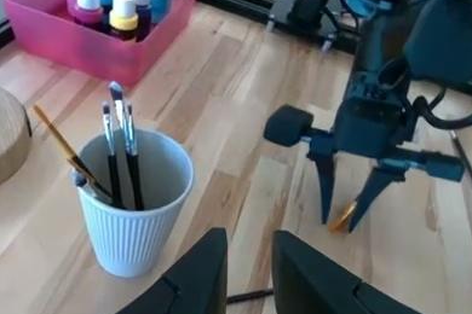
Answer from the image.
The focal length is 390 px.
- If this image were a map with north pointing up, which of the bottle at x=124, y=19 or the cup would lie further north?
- The bottle
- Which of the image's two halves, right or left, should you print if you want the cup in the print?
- Left
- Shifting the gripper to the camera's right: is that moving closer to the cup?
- No
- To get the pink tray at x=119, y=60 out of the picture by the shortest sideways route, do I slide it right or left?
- Left
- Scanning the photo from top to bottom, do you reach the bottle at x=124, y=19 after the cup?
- No
